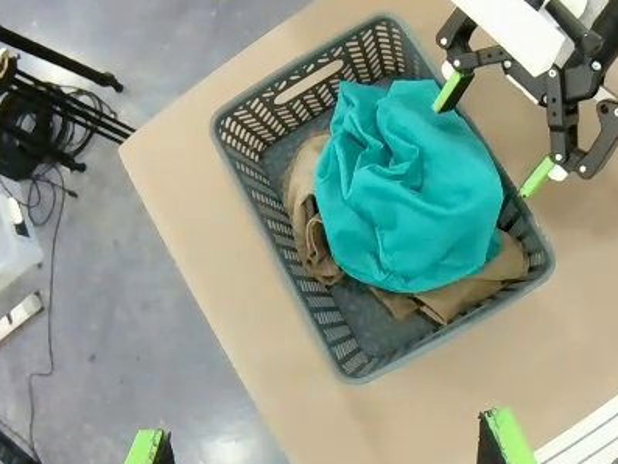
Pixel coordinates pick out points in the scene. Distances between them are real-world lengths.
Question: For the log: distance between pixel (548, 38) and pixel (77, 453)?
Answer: 1852 mm

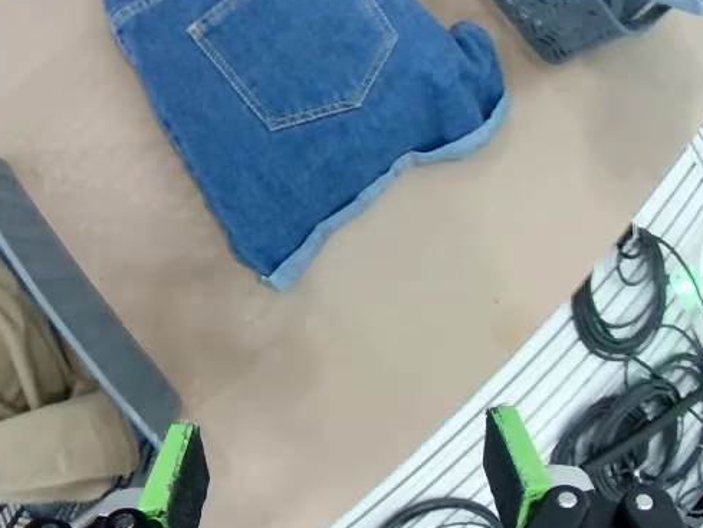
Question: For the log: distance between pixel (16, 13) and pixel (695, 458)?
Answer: 1086 mm

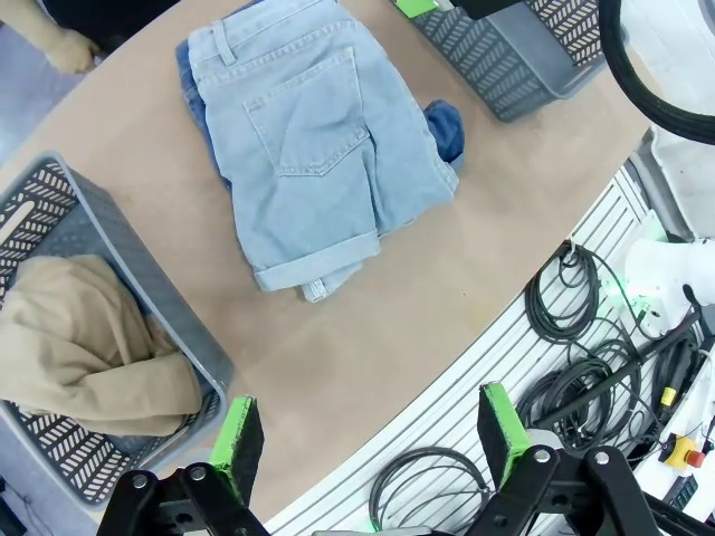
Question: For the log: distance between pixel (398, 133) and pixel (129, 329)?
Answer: 330 mm

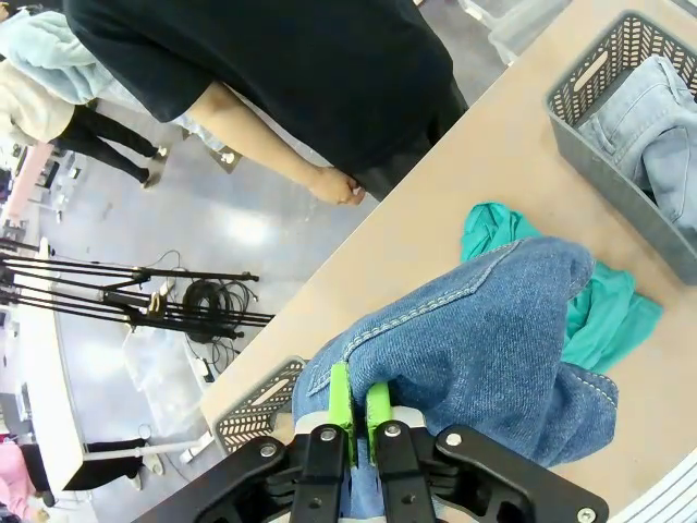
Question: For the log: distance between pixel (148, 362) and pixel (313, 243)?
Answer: 1308 mm

